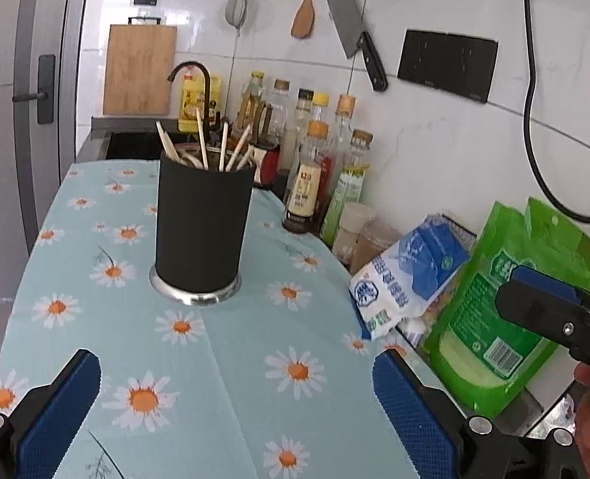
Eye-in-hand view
**Question:** Of the daisy tablecloth at pixel (214, 386) and the spot at (377, 49), which one is farther from the camera?
**Answer:** Looking at the spot at (377, 49) and the daisy tablecloth at pixel (214, 386), the one further back is the spot at (377, 49).

**Question:** Does the spot at (491, 412) or the spot at (312, 231) sit farther from the camera?
**Answer:** Given the spot at (491, 412) and the spot at (312, 231), the farther one from the lens is the spot at (312, 231).

**Question:** Locate the black utensil holder with one point.
**Answer:** (202, 227)

**Question:** Depth reading at the spot at (433, 84)? Give it in millimetres.
**Answer:** The z-distance from the camera to the spot at (433, 84) is 435 millimeters.

